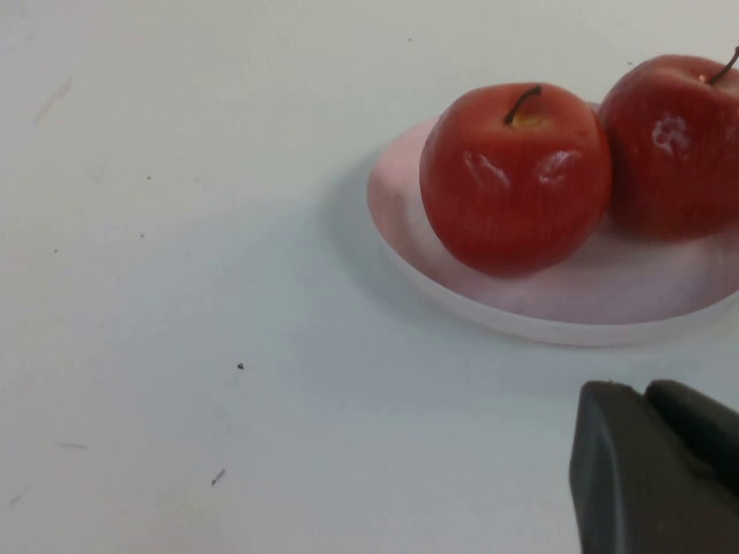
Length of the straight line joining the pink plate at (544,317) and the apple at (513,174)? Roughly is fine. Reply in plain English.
Looks like 3 inches.
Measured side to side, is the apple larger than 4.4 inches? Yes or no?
No.
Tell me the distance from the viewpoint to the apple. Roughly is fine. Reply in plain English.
Roughly 10 inches from the viewpoint.
